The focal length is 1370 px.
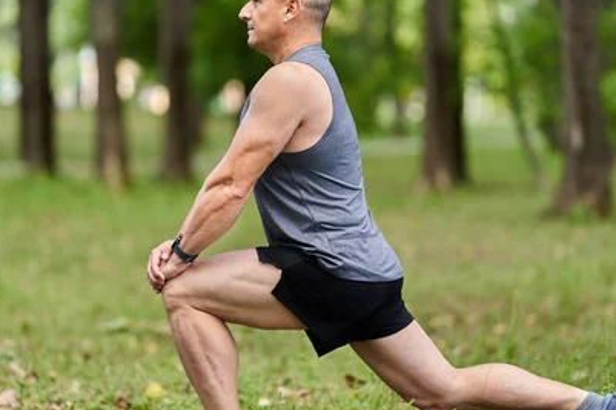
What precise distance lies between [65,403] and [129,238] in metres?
8.91

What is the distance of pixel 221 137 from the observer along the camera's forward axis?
172 feet

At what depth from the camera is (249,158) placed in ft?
15.8

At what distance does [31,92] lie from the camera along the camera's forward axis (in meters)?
28.3

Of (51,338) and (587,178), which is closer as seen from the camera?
(51,338)

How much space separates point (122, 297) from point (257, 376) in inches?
150

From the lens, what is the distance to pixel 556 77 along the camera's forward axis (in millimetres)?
22686

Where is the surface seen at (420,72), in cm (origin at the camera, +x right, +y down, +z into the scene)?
(315, -371, 3845)

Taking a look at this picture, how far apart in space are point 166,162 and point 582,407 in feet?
65.4

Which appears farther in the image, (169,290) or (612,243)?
(612,243)

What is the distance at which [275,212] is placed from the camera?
16.3 feet

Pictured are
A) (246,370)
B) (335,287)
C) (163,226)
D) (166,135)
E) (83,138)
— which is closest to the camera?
(335,287)

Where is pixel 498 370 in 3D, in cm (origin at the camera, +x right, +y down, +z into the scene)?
(72, 63, 518)

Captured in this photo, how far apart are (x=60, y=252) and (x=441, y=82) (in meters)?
10.8

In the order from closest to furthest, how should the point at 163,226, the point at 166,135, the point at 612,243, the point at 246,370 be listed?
1. the point at 246,370
2. the point at 612,243
3. the point at 163,226
4. the point at 166,135

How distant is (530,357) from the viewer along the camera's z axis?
7835 millimetres

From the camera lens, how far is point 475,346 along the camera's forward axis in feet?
27.7

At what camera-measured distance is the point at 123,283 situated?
40.4 ft

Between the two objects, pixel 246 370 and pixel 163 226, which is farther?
pixel 163 226

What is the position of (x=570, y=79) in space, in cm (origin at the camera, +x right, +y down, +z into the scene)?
(332, -159, 1738)

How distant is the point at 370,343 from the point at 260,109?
97 centimetres

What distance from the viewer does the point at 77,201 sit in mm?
19994

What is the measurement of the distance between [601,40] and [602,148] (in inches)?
158
